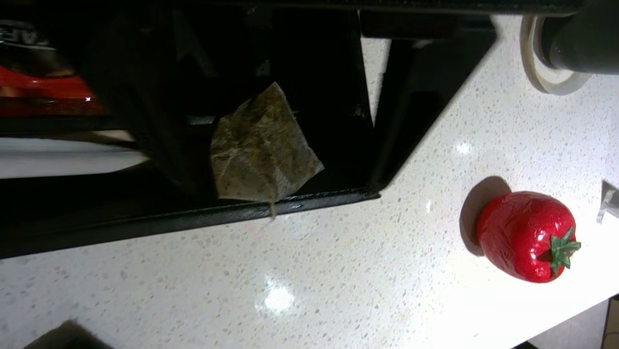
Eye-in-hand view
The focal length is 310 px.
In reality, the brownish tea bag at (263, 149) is 39 mm wide.
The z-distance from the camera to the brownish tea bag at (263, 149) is 112 mm.
